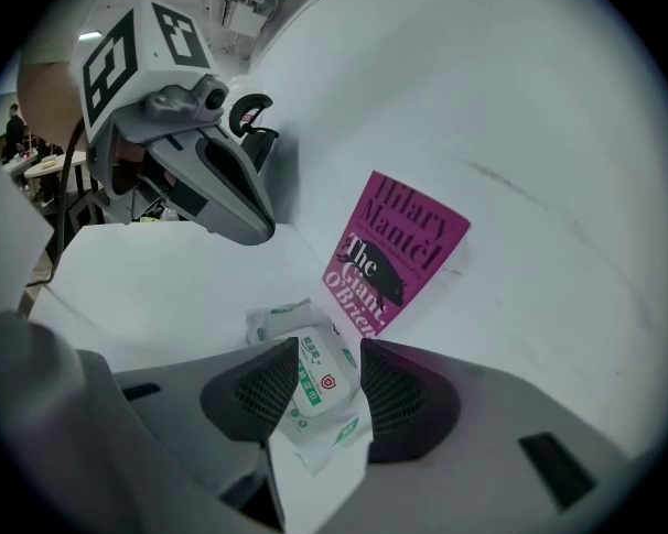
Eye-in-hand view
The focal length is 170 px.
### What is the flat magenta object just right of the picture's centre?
Book

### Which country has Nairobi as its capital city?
Nairobi is the capital of Kenya.

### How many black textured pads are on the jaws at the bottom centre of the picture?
There are two black textured pads.

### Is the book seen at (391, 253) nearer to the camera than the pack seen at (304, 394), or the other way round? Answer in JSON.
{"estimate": "pack"}

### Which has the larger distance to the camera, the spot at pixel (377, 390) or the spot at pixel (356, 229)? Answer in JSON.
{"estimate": "spot at pixel (356, 229)"}

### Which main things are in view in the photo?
A book, a white-and-green packet, and grippers

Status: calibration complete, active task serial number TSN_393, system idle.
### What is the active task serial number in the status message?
TSN_393

